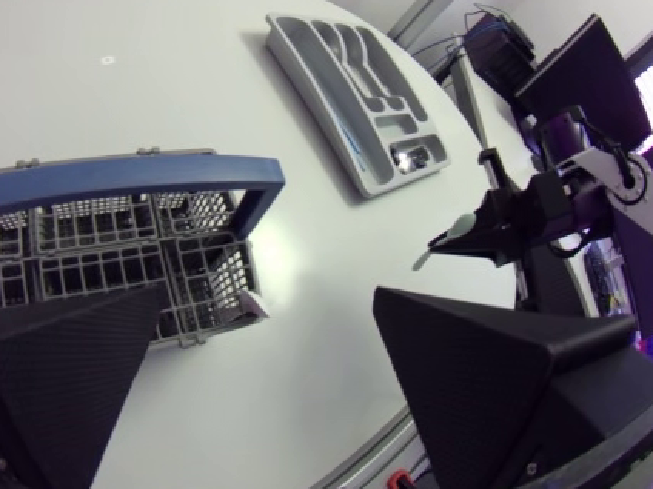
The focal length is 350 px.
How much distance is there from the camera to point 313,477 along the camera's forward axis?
13.40 inches

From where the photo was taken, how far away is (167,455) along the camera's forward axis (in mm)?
270

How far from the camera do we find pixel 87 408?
0.058m

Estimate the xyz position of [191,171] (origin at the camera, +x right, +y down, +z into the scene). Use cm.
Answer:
(-6.2, -3.4, 15.1)

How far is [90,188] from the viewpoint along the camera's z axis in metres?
0.119

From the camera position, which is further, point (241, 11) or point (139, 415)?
point (241, 11)

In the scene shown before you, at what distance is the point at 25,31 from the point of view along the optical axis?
298mm

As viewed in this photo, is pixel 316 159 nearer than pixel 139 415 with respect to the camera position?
No

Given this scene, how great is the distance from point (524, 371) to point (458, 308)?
28 mm

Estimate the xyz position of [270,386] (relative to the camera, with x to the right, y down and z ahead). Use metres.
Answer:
(-0.056, 0.156, 0.355)

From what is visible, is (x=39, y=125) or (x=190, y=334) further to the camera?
(x=39, y=125)

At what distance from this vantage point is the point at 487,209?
31.5 cm

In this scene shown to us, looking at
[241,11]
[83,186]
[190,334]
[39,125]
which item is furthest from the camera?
[241,11]

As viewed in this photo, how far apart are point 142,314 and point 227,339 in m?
0.275

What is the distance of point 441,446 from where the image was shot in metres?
0.073

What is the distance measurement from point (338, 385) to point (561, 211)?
305 mm

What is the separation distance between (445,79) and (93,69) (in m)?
1.437

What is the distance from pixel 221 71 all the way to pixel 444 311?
0.516 meters

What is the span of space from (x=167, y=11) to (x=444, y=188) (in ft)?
2.038

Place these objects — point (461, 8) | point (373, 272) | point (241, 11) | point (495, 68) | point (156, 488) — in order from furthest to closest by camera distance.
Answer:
point (461, 8), point (495, 68), point (241, 11), point (373, 272), point (156, 488)

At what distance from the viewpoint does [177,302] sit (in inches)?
8.80

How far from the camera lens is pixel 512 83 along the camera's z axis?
114.9 centimetres

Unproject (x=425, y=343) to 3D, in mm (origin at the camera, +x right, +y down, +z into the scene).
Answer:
(25, 25, 83)
